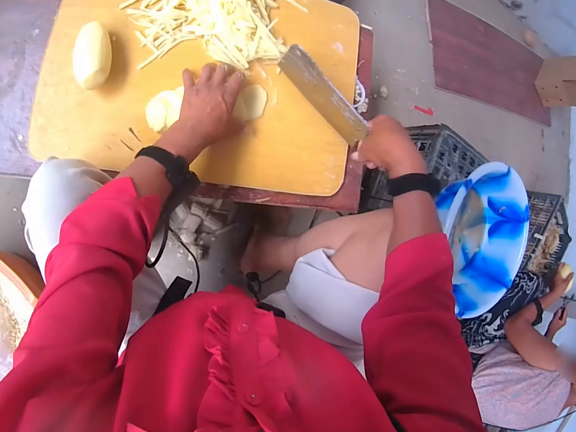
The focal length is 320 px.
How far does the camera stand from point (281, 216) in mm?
833

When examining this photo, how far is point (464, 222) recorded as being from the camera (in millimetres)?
765

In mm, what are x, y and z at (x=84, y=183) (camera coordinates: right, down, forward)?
(-238, -36, 312)

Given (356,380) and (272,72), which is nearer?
(356,380)

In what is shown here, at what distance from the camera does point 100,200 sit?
11.41 inches

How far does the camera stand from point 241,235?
0.83 metres

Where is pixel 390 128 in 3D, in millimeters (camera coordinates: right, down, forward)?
(139, -117, 398)

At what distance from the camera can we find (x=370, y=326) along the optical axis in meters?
0.38

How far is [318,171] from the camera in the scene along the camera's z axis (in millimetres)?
578

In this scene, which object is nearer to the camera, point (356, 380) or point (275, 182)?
point (356, 380)

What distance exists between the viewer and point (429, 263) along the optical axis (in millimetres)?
345

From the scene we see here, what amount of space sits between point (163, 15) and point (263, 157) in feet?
1.05

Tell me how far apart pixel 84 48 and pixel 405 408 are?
2.047ft

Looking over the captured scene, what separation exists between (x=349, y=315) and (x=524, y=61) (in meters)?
1.56

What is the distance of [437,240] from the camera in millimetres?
354

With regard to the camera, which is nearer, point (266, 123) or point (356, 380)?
point (356, 380)

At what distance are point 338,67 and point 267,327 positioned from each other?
48.8 cm

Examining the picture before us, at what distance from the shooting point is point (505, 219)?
2.468ft

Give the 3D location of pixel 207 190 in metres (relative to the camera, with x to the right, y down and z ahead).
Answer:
(-0.140, -0.044, 0.537)

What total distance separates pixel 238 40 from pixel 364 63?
274 millimetres

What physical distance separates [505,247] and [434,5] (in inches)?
35.39
